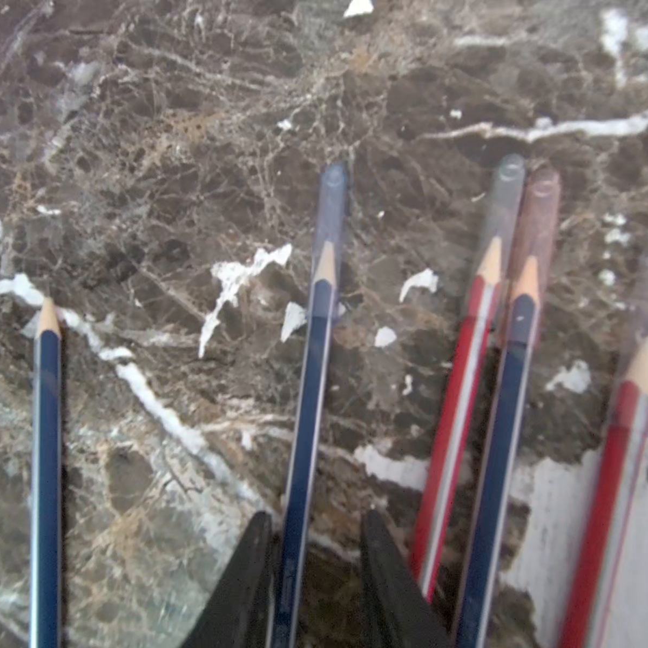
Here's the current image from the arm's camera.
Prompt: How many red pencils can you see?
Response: You can see two red pencils.

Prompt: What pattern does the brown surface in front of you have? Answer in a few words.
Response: Marbled, with pale veins

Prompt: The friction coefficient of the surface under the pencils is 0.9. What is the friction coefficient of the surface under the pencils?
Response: The friction coefficient of the surface is 0.9.

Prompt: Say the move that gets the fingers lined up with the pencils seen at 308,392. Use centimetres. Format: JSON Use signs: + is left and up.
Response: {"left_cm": 0.2, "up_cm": 2.5}

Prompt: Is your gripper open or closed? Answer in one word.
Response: Open

